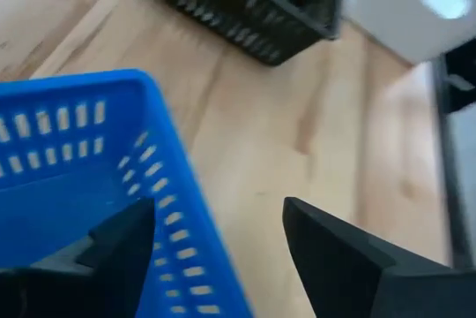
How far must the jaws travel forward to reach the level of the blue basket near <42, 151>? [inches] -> 0.8 in
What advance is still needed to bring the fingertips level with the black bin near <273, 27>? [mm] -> 114 mm
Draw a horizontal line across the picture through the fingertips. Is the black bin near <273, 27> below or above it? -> above
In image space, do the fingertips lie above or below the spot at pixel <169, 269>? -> above
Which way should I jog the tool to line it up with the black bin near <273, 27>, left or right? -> right
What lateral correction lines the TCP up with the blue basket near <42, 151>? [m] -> 0.078 m left
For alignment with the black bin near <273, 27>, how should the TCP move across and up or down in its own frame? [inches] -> 1.6 in right, 2.9 in up
